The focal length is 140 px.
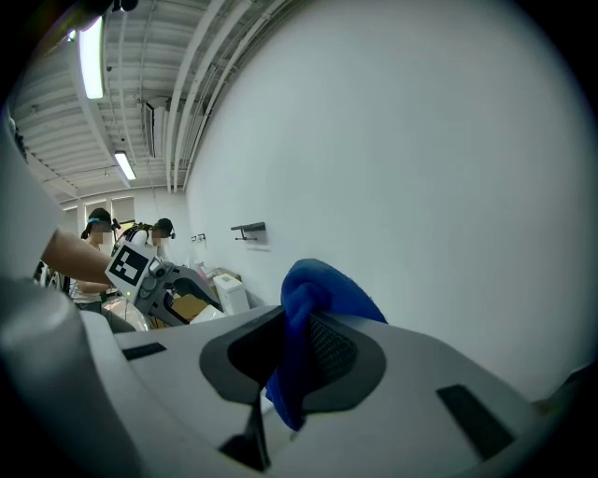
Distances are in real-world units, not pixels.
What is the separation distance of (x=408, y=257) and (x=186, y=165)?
3.834 meters

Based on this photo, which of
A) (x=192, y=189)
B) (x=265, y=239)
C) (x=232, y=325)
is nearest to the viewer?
(x=232, y=325)

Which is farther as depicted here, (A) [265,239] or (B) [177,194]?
(B) [177,194]

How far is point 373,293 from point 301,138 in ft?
2.236

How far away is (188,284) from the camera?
224mm

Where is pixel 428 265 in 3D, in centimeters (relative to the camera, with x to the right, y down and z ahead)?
(37.2, 7.8, 31.8)

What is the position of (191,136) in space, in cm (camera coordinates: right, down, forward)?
(-169.1, -160.7, 161.2)

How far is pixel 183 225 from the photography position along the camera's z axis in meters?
3.518

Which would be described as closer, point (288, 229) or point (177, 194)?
point (288, 229)

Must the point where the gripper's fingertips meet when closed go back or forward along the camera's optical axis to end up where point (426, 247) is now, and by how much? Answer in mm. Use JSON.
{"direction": "forward", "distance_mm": 211}

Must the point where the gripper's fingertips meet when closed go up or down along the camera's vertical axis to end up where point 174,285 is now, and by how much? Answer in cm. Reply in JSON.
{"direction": "down", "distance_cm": 3.2}

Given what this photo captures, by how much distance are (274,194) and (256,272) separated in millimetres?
585

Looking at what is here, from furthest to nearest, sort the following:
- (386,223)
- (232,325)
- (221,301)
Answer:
(221,301) > (386,223) > (232,325)

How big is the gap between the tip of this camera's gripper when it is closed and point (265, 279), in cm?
87.9

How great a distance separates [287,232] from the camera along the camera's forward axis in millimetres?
696

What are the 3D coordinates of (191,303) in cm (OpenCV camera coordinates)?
(-87.0, 53.0, 92.3)

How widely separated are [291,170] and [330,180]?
0.216 metres

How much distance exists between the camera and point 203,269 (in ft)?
3.770

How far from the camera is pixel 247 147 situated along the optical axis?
83.1 centimetres

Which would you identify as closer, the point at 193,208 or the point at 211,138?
the point at 211,138

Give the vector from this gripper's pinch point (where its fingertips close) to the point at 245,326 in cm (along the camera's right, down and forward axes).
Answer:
(-2.4, -0.3, -3.6)

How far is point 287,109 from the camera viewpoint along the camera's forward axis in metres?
0.552

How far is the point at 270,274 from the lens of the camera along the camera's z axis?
0.871 m

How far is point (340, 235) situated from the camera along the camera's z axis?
19.79 inches

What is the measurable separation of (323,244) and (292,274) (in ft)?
1.517

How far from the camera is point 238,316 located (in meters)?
0.082

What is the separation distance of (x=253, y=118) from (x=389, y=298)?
1209 mm
